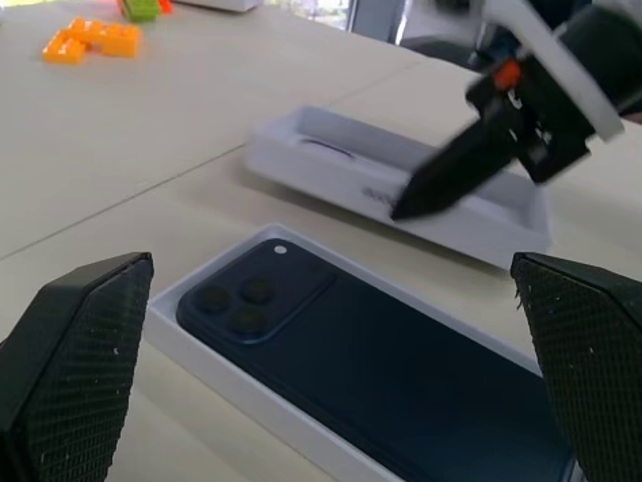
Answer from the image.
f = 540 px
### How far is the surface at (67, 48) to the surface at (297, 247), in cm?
Roughly 30.5 centimetres

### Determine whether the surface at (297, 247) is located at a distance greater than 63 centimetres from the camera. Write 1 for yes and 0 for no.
0

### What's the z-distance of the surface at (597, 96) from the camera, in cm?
Roughly 21.7 centimetres

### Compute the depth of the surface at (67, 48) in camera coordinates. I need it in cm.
Roughly 42.3 centimetres

